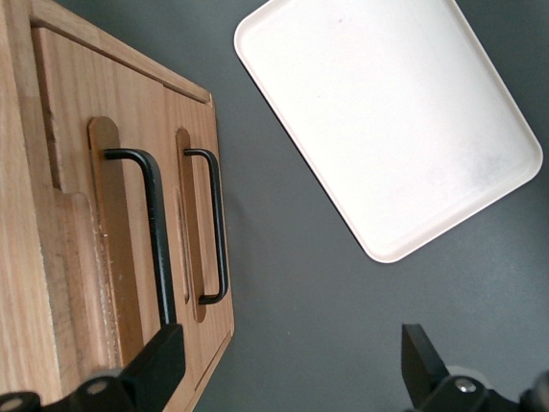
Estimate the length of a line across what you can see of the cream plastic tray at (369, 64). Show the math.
True size ≈ 26.9 cm
Opposite edges: (299, 150), (477, 41)
Size in the image = √((477 − 299)² + (150 − 41)²) = 209 px
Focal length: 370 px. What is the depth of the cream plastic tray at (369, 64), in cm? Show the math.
Distance = focal length × true size / size in the image = 370 × 26.9 / 209 = 47.6 cm
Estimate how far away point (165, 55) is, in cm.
49.6
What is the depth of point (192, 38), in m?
0.49
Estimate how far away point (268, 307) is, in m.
0.54
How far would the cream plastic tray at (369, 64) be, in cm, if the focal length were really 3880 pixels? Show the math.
Distance = focal length × true size / size in the image = 3880 × 26.9 / 209 = 499.4 cm
